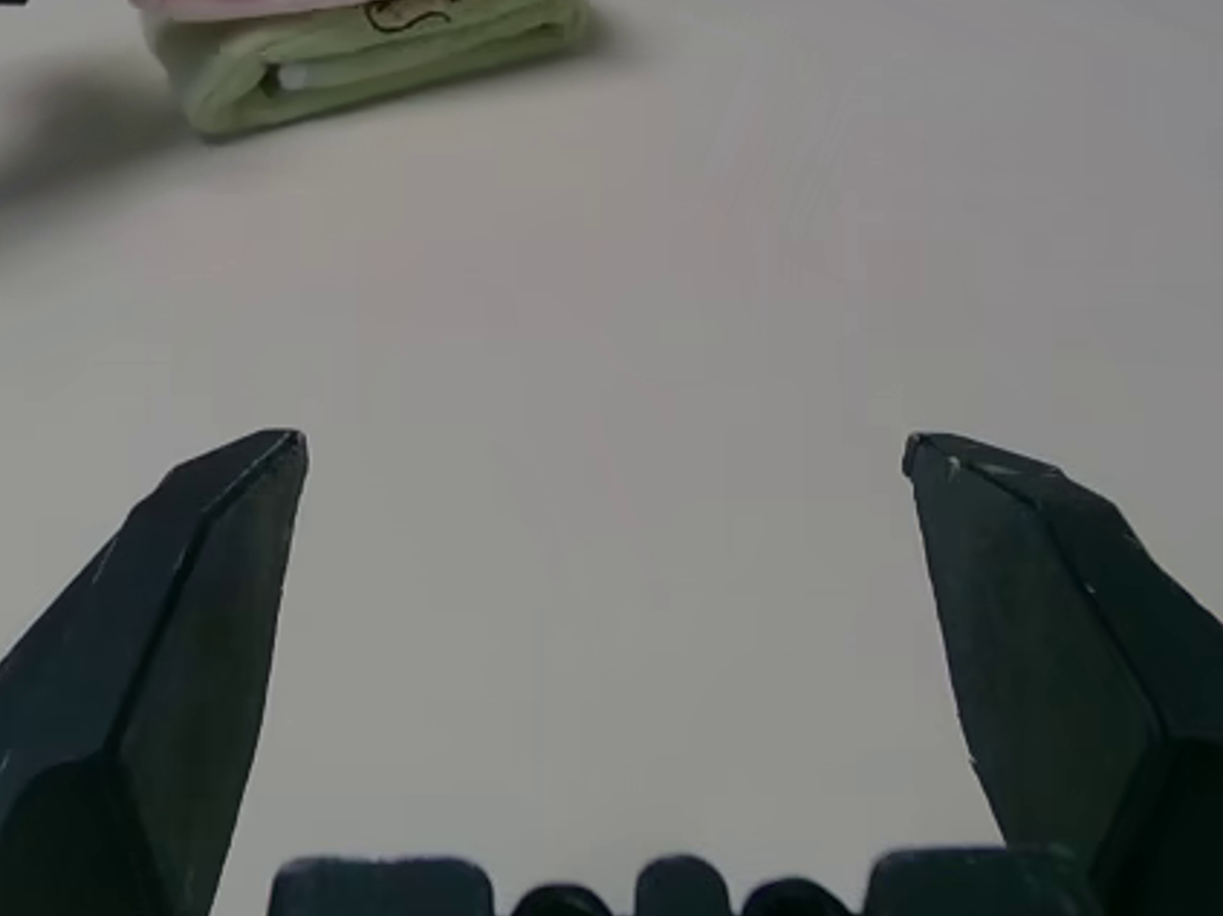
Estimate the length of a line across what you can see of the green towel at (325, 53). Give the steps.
Physical size ~ 17.7 cm
Endpoints: (172, 81), (584, 7)
Apparent size = sqrt((584 - 172)**2 + (81 - 7)**2) = 419 px
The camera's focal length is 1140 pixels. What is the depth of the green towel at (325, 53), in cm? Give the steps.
Distance = focal length * physical size / apparent size = 1140 * 17.7 / 419 = 48.2 cm
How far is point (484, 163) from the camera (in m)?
0.404
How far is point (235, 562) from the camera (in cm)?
10.6
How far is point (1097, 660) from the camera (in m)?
0.084
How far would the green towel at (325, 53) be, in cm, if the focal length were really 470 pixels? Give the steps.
Distance = focal length * physical size / apparent size = 470 * 17.7 / 419 = 19.9 cm
